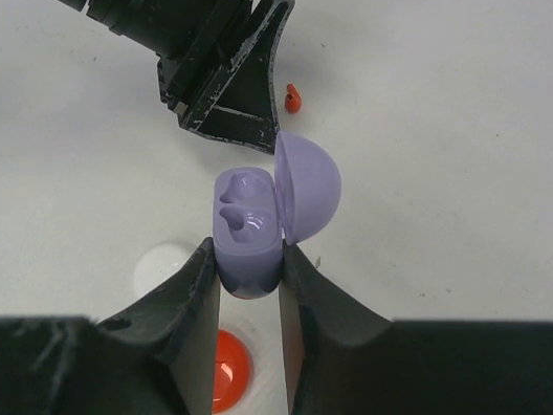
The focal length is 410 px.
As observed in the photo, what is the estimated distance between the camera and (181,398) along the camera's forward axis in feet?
0.205

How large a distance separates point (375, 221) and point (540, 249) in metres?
0.106

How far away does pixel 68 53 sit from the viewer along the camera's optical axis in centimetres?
42.3

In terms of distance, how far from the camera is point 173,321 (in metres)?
0.075

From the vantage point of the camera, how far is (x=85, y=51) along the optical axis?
1.379 feet

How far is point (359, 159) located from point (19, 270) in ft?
0.921

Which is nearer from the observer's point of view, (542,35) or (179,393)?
(179,393)

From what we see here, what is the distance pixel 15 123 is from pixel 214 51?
0.267m

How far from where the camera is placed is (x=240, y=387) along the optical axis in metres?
0.240

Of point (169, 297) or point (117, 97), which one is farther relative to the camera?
point (117, 97)

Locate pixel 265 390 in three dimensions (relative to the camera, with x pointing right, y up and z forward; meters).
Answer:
(-0.007, -0.113, 0.252)

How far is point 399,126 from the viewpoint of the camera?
331 mm

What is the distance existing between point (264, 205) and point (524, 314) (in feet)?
0.700

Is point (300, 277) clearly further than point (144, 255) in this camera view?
No

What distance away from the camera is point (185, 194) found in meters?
0.324

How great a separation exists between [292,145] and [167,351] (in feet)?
0.264

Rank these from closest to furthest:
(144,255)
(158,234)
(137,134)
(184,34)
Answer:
(184,34), (144,255), (158,234), (137,134)

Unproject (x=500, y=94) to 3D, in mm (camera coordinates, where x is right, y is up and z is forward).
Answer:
(180, 91, 335)

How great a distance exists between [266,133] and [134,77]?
0.603 ft

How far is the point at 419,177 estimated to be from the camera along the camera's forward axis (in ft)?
1.011

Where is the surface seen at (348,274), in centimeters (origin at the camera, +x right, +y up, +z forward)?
(4.8, -4.5, 28.0)

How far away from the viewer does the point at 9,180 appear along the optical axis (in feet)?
1.151

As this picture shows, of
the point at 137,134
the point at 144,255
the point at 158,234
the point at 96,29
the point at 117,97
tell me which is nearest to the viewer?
the point at 144,255
